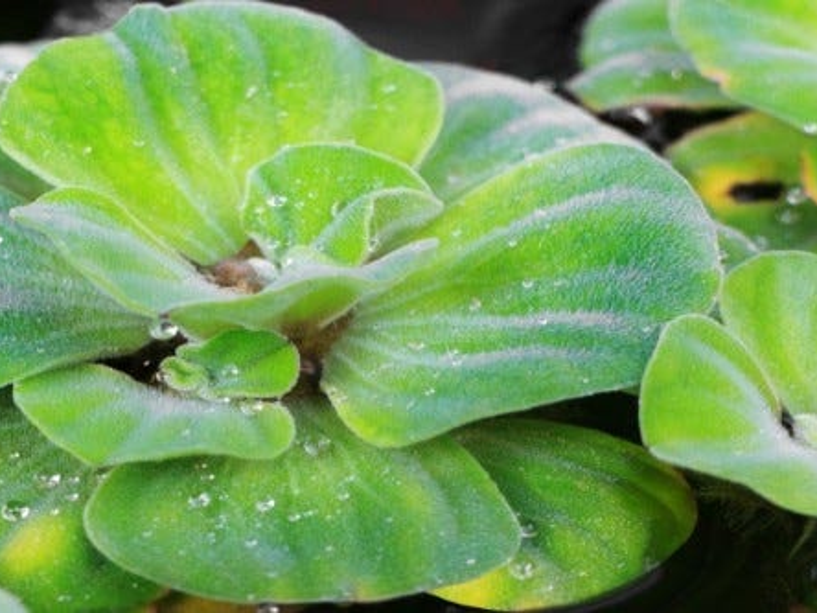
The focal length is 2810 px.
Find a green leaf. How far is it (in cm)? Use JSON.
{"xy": [306, 520], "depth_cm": 30.1}
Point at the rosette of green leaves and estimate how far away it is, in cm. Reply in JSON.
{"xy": [816, 385], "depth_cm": 32.4}
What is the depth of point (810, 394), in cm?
32.4
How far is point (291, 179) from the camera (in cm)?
32.5
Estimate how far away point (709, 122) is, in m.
0.403
